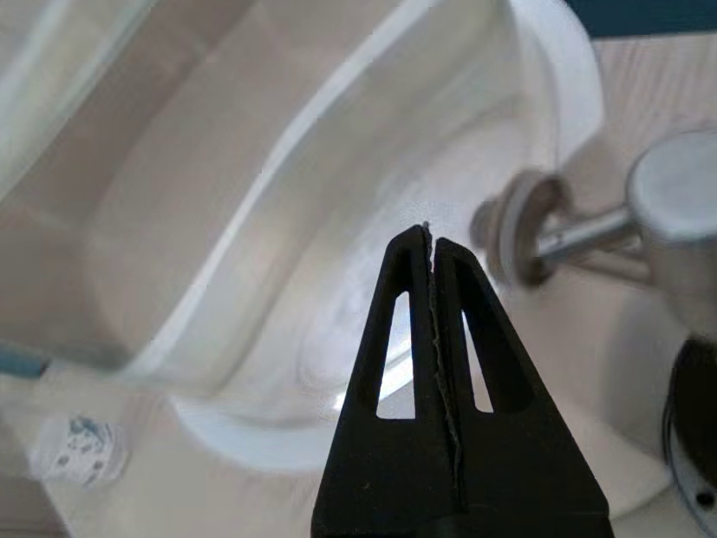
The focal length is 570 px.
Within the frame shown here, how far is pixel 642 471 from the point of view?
0.27m

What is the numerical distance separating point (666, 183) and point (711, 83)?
0.37 meters

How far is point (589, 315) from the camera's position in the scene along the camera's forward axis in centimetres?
19.0

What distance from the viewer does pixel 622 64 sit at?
45.2 cm

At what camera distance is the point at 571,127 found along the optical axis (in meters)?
0.16

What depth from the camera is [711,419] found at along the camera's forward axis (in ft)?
0.62

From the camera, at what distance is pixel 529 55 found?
0.18m

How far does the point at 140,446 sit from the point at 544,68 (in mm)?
620

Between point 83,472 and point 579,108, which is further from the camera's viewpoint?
point 83,472

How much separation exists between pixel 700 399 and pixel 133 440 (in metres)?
0.62

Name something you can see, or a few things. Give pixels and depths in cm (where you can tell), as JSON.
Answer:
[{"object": "small clear bottle", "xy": [35, 446]}, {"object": "tap", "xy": [702, 220], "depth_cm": 9.5}]

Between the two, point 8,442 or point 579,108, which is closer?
point 579,108

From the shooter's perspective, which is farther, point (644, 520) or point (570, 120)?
point (644, 520)

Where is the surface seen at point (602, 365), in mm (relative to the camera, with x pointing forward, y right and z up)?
(203, 89, -35)

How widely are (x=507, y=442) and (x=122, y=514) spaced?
64.7cm

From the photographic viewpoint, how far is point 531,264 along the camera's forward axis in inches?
5.89

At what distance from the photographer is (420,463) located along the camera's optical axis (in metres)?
0.08

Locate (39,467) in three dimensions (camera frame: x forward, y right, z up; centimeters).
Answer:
(58.8, -33.0, -20.5)
